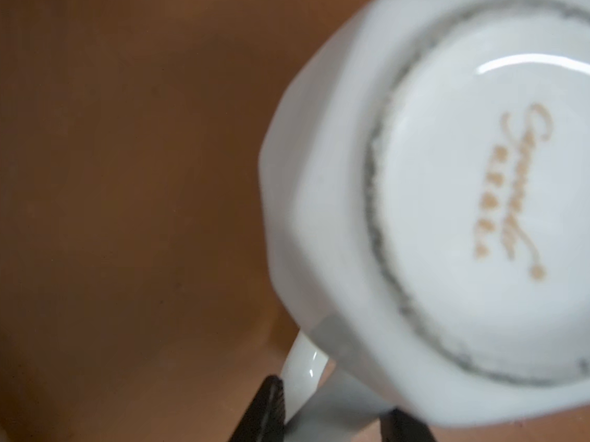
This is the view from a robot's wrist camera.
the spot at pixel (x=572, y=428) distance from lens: 6.2 in
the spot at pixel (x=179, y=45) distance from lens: 6.0 in
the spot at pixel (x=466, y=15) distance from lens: 1.6 in
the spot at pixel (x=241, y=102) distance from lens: 6.0 in
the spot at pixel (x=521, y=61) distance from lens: 1.7 in
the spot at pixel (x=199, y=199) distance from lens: 6.0 in
